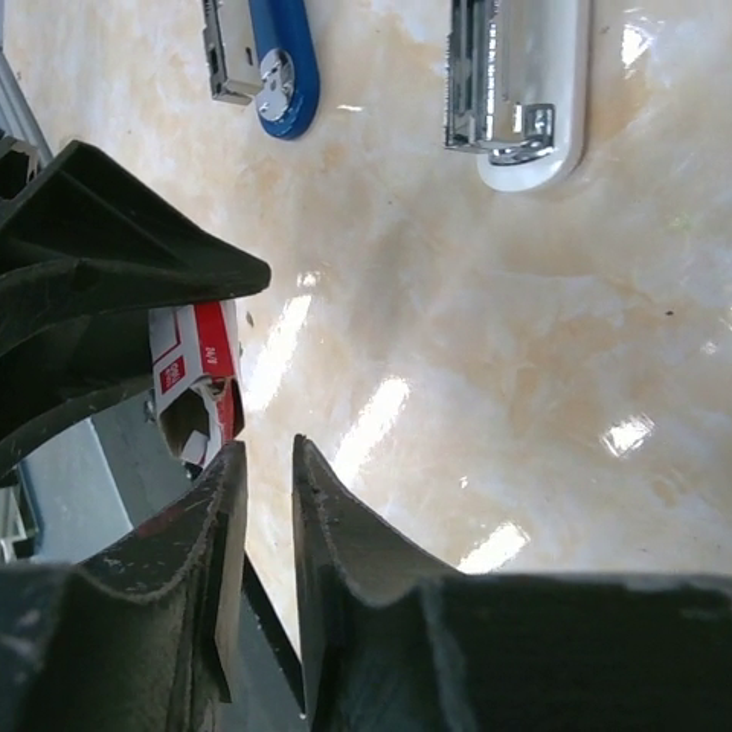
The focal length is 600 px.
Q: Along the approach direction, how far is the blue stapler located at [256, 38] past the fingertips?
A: Around 187 millimeters forward.
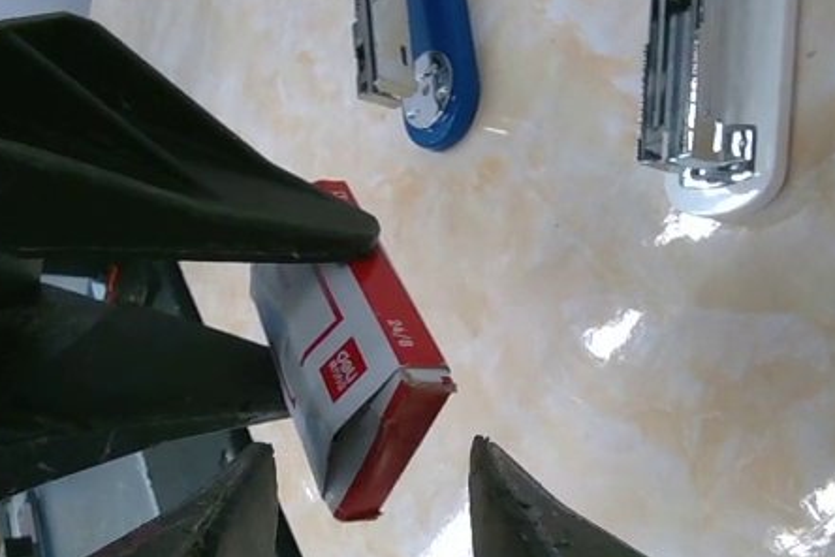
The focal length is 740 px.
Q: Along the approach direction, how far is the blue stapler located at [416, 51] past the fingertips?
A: Around 189 millimeters forward.
